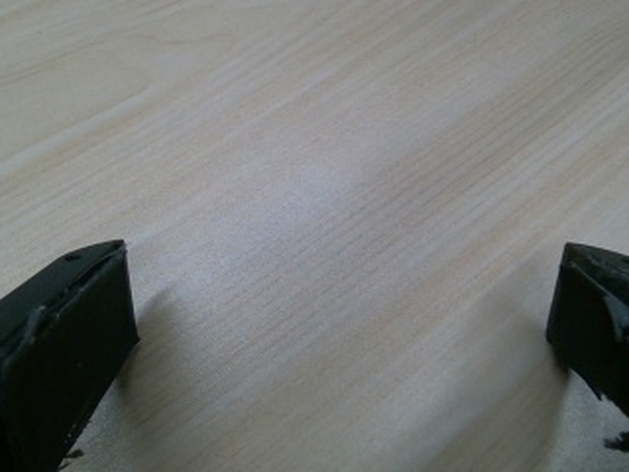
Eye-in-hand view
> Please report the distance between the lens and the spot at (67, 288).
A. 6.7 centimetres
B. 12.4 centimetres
A
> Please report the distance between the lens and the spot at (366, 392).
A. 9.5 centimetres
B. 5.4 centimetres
A
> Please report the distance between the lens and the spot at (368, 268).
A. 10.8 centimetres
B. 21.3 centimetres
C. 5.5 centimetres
A
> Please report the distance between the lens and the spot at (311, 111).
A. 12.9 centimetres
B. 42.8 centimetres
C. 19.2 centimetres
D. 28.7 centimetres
A
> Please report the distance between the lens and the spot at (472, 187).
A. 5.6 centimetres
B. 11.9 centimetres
B
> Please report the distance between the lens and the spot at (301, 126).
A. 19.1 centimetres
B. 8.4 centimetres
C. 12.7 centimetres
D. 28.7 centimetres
C
